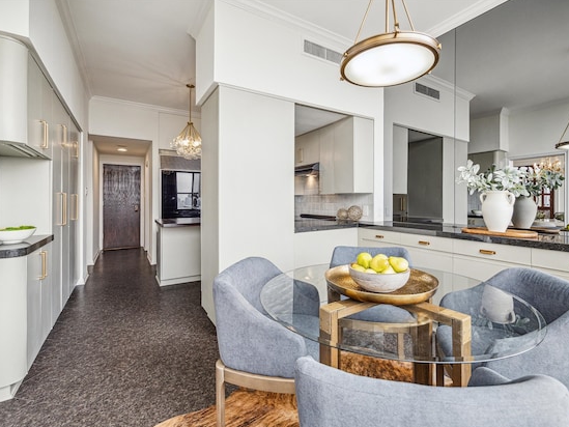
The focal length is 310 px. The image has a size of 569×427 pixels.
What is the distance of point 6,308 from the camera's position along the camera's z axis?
1.96 m

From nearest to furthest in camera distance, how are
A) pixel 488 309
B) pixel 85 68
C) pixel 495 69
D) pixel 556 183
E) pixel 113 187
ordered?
pixel 488 309
pixel 556 183
pixel 495 69
pixel 85 68
pixel 113 187

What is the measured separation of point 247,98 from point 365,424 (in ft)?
9.22

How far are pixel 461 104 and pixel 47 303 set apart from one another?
17.2 ft

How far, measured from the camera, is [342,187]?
13.3ft

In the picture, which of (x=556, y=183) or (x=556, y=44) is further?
(x=556, y=44)

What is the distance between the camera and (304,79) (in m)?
3.27

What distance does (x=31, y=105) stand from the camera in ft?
7.42

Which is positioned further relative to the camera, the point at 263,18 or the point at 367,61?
the point at 263,18

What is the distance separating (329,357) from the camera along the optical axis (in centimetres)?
127

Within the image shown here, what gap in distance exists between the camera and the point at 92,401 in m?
1.95

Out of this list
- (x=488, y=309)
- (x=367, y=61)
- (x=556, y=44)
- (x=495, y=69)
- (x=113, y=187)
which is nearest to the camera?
(x=488, y=309)

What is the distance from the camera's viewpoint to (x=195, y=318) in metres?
3.26

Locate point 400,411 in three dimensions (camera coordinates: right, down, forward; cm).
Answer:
(20, 35, 52)

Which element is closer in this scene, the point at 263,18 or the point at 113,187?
the point at 263,18

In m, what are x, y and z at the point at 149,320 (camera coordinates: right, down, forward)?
(-1.36, 1.09, 3.22)

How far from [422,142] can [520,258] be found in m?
3.52

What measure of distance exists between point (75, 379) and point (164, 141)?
4695 mm

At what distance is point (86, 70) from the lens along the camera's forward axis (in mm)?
4459

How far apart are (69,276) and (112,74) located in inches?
111

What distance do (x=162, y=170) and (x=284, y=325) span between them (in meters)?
5.57

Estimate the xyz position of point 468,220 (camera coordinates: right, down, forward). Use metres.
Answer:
(2.59, 0.10, 4.19)

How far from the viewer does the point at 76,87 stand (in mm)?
4088
